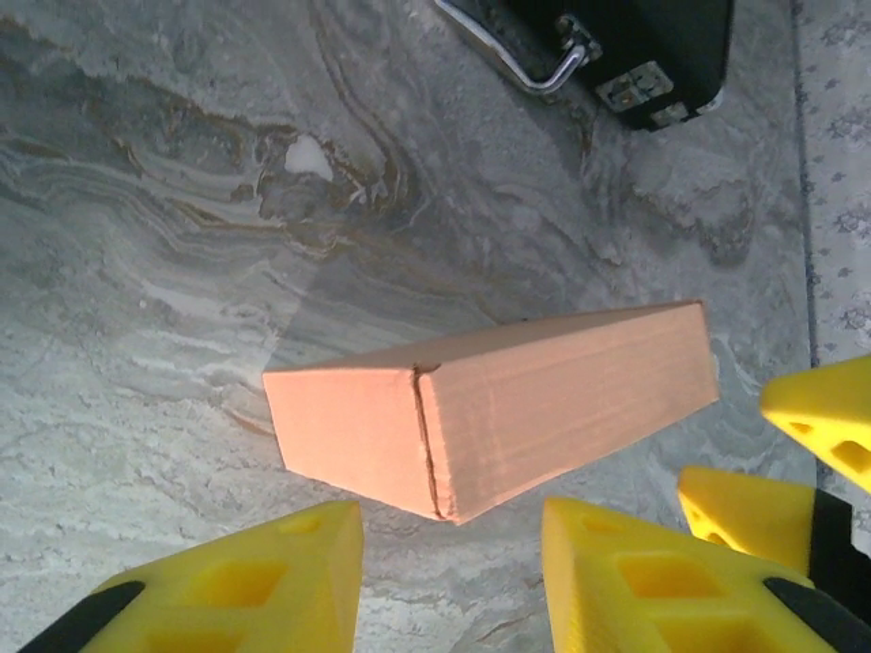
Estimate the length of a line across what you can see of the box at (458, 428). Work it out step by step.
Actual span ≈ 17.6 cm
Endpoints: (285, 462), (715, 378)
Apparent span = √((715 − 285)² + (462 − 378)²) = 438 px
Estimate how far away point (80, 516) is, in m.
0.17
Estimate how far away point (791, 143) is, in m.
0.58
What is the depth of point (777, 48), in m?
0.57
